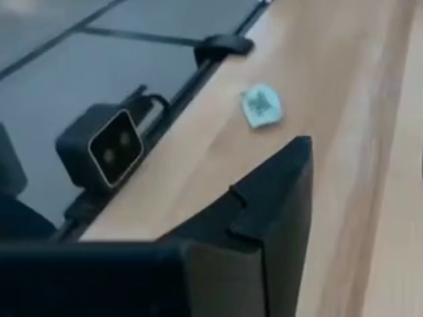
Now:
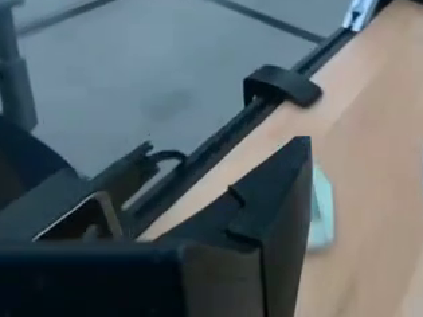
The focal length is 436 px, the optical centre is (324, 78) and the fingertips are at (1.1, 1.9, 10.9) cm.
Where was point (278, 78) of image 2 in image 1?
[221, 40]
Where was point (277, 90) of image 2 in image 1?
[220, 50]
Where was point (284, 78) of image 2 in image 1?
[225, 40]
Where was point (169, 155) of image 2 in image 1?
[157, 98]
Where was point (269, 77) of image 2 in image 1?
[214, 41]
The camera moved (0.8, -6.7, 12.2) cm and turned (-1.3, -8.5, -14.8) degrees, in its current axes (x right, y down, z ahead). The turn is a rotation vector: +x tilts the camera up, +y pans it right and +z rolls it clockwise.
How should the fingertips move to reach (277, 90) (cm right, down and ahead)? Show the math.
In image 1: (220, 50)
Lens distortion: small
Corrected for the turn = (220, 50) rotated by (1.3, 8.5, 14.8) degrees = (297, 24)
Parallax in y = 24 - 90 = -66 px
Pixels from centre = 24 - 78 = -54 px
Depth = (focal length * move down - pixels from centre * move ahead) / parallax = (436 * (-6.7) - (-54) * 12.2) / (-66) = (-2921.2 - (-658.8)) / (-66) = -2262.4 / (-66) = 34.3 cm
Right of the camera = (x - centre x) * depth / focal length = (277 - 324) * 34.3 / 436 = -3.7 cm
Down from the camera = (y - centre y) * depth / focal length = (90 - 78) * 34.3 / 436 = 0.9 cm
Offset = (right, down, depth) - fingertips = (-3.7, 0.9, 34.3) - (1.1, 1.9, 10.9) = (-4.8, -1.0, 23.4) cm
Between the fingers? no
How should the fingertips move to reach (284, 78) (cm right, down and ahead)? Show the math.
In image 1: (225, 40)
Lens distortion: small
Corrected for the turn = (225, 40) rotated by (1.3, 8.5, 14.8) degrees = (304, 16)
Parallax in y = 16 - 78 = -62 px
Pixels from centre = 16 - 78 = -62 px
Depth = (focal length * move down - pixels from centre * move ahead) / parallax = (436 * (-6.7) - (-62) * 12.2) / (-62) = (-2921.2 - (-756.4)) / (-62) = -2164.8 / (-62) = 34.9 cm
Right of the camera = (x - centre x) * depth / focal length = (284 - 324) * 34.9 / 436 = -3.2 cm
Down from the camera = (y - centre y) * depth / focal length = (78 - 78) * 34.9 / 436 = 0.0 cm
Offset = (right, down, depth) - fingertips = (-3.2, 0.0, 34.9) - (1.1, 1.9, 10.9) = (-4.3, -1.9, 24.0) cm
Between the fingers? no
